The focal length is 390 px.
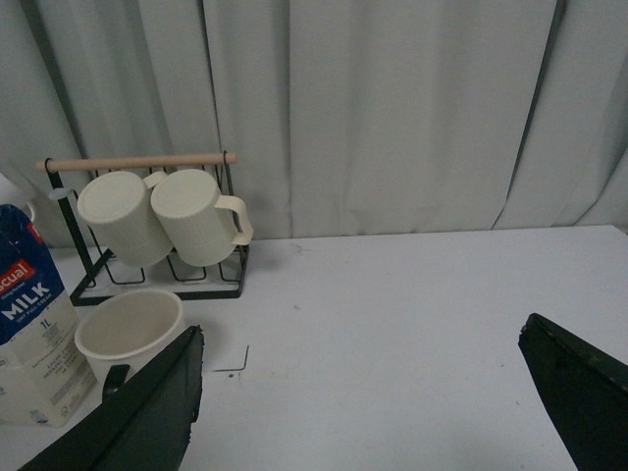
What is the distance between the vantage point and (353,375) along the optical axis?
409 millimetres

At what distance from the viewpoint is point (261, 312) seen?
1.630ft

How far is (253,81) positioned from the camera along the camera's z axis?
0.481 m

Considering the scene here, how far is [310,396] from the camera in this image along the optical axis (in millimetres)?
387

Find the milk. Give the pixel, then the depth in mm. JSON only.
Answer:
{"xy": [29, 319], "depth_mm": 318}

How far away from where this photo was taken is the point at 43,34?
46.7cm

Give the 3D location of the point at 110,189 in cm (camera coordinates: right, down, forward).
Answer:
(-22.7, -5.6, 43.3)

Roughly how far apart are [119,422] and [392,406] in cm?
35.2

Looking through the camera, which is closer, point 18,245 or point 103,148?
point 18,245

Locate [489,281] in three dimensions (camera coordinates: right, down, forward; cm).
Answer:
(24.4, 5.7, 54.3)

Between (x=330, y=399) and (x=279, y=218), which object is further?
(x=279, y=218)

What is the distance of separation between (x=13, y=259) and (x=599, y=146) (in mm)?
717

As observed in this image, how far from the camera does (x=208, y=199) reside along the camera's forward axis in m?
0.424

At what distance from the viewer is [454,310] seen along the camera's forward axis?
19.40 inches

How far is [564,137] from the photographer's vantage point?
1.776 ft

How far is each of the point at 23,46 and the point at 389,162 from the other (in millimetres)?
478

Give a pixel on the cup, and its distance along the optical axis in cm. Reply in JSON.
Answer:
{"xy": [128, 329], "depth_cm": 40.5}

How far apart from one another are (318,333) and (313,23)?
0.359 meters

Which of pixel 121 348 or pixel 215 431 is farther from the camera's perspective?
pixel 121 348
